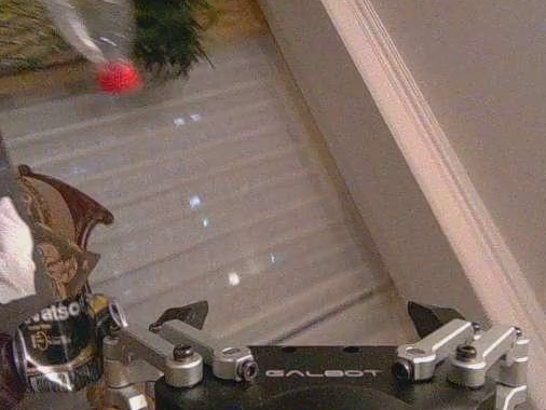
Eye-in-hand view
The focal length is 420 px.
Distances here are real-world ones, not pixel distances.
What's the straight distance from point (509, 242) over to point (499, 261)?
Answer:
About 0.11 meters
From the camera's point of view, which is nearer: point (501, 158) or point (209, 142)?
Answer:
Point (501, 158)
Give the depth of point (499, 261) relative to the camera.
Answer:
About 2.01 meters
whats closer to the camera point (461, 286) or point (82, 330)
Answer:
Point (82, 330)
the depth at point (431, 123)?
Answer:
About 2.16 meters
